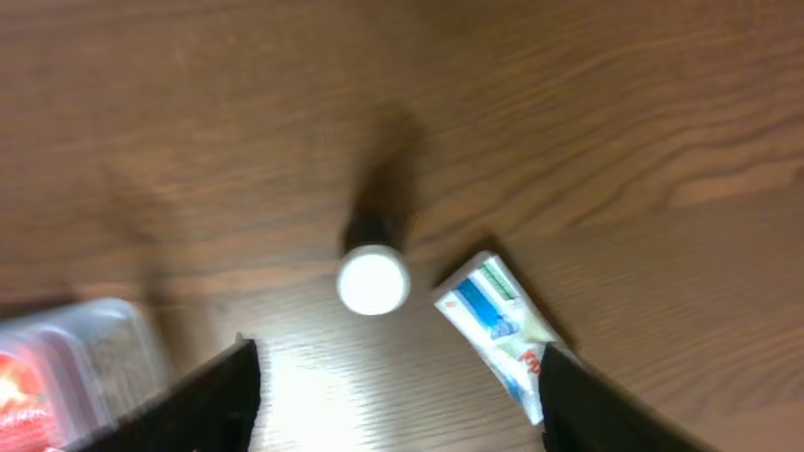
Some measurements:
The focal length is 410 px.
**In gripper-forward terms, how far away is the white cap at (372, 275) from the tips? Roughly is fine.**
Approx. 3 in.

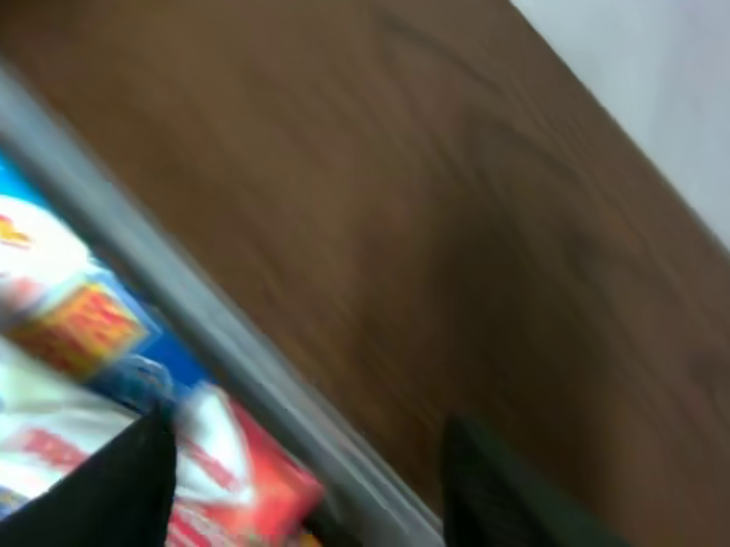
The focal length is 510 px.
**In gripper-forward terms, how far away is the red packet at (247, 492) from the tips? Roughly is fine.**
Approx. 4 in.

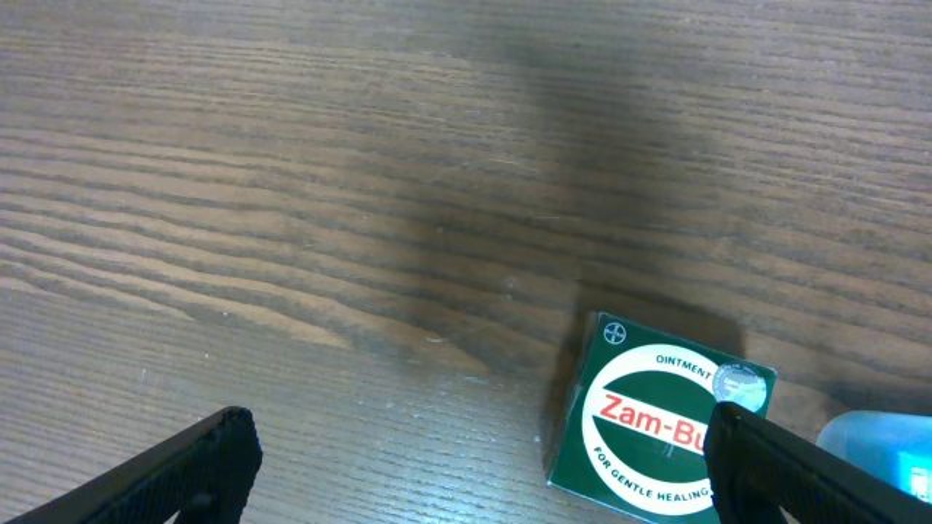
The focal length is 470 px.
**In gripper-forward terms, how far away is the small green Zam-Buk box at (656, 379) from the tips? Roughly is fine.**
Approx. 2 in.

